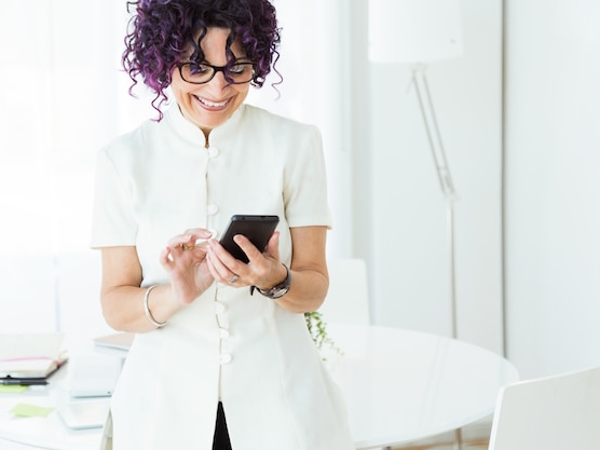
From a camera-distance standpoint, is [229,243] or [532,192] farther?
[532,192]

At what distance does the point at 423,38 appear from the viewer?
11.1 feet

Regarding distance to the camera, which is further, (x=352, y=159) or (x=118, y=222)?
(x=352, y=159)

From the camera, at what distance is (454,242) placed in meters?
4.14

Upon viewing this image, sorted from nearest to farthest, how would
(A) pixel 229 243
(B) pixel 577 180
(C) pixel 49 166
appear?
(A) pixel 229 243 → (B) pixel 577 180 → (C) pixel 49 166

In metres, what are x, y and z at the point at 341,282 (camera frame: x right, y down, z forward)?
(0.15, 0.20, 3.23)

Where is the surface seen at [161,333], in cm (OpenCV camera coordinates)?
(-23, 18, 150)

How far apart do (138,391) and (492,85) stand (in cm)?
294

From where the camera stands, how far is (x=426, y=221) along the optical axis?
411 cm

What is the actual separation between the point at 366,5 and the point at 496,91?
2.31 ft

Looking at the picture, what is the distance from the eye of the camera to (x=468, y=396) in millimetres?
2118

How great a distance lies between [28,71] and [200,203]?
8.36 feet

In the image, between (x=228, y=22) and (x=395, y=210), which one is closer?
(x=228, y=22)

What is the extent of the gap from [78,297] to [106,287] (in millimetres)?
2469

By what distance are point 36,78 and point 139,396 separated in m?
2.61

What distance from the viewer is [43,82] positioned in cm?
380

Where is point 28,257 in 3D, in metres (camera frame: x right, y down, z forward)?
(-1.14, 0.14, 3.84)

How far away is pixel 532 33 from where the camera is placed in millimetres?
3733

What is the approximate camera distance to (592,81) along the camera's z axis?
3092 millimetres

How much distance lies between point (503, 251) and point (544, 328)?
0.61 metres

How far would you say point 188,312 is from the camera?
1495 millimetres

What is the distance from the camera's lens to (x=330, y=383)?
1.56m

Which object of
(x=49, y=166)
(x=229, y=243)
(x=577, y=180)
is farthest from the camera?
(x=49, y=166)
